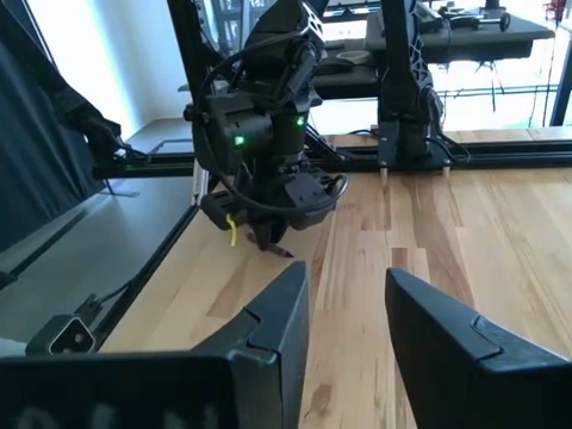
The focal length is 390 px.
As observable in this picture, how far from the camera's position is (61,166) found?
2.35 meters

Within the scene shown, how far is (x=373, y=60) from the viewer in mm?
1053

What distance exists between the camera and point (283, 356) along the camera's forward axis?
2.46 inches

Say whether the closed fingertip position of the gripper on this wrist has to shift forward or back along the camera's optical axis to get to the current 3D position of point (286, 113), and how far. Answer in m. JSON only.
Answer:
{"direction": "forward", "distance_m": 0.305}

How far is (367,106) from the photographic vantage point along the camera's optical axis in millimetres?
1050

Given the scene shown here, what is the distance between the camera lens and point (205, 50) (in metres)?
0.64

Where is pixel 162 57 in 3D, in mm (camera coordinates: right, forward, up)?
(-986, 3209, 1265)

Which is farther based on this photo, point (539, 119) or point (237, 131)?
point (539, 119)

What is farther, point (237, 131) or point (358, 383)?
point (237, 131)

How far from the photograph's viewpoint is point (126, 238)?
7.266 ft

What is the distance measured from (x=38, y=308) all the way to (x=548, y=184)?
2.02 m

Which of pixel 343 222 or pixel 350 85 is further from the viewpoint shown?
pixel 350 85

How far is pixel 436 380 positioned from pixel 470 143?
2.375ft

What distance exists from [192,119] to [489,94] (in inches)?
139.23

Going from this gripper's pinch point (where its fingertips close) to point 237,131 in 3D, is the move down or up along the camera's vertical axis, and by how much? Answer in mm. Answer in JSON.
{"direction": "up", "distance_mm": 98}

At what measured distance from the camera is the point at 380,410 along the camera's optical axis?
326mm

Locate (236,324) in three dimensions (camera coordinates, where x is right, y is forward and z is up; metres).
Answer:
(-0.009, 0.071, -0.020)

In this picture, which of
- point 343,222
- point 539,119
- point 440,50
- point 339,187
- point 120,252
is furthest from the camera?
point 539,119

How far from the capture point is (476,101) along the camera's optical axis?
10.613 ft

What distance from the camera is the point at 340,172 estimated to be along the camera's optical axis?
0.71 meters

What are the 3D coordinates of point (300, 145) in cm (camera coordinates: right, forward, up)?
(1.8, 44.0, 7.8)

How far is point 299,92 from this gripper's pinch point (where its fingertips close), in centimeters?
33.4

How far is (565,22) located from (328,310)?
2.60 metres

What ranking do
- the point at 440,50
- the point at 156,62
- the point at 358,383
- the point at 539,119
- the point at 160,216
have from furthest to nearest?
the point at 156,62 → the point at 539,119 → the point at 160,216 → the point at 440,50 → the point at 358,383

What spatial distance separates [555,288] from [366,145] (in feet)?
1.51

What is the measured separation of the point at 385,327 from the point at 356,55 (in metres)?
0.95

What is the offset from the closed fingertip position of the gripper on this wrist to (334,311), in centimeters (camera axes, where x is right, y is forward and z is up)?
(3.4, 32.2, -9.0)
